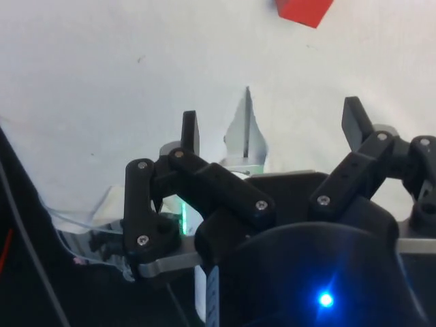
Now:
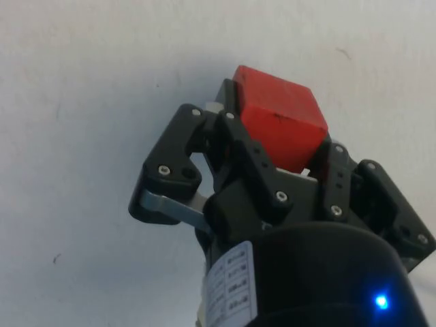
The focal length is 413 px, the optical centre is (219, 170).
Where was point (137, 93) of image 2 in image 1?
out of view
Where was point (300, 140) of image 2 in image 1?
out of view
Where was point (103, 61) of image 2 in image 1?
out of view
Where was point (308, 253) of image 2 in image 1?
on the gripper
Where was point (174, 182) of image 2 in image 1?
moved
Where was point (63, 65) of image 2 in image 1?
out of view
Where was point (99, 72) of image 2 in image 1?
out of view
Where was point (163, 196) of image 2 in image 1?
moved
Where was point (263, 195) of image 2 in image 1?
moved
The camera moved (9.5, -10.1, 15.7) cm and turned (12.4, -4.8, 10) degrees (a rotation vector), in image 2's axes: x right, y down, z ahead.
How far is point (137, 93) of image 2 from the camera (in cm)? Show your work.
Same point in image 1: out of view, so can't triangulate
Depth ≈ 32.4 cm
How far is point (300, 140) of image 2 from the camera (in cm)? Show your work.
Same point in image 1: out of view, so can't triangulate
Depth ≈ 21.1 cm
